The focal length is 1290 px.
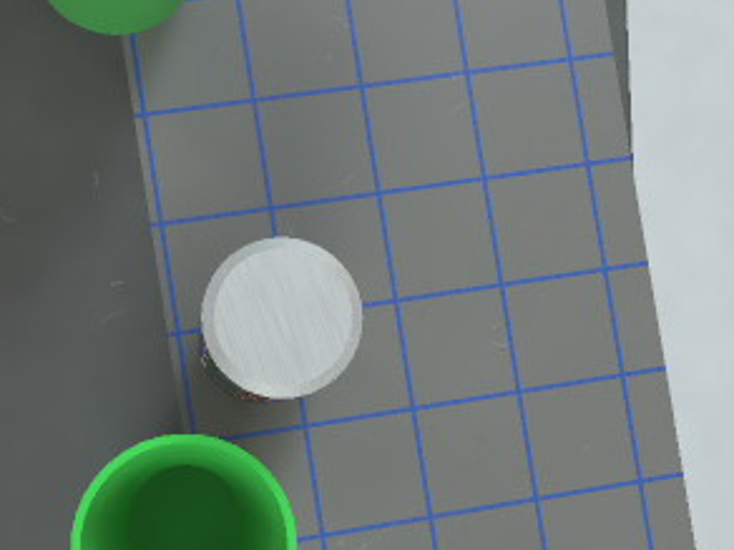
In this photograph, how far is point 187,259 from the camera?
1.802ft

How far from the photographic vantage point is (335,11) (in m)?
0.57

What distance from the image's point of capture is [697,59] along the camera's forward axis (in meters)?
1.60

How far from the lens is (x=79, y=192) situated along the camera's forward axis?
54.7 cm

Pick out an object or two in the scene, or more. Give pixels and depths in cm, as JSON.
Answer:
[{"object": "can", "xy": [277, 320], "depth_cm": 41.7}, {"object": "cup", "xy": [184, 546], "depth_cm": 53.2}]

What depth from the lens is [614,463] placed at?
1.854ft

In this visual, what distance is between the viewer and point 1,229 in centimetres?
54.1

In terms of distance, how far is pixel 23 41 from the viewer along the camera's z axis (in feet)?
1.81
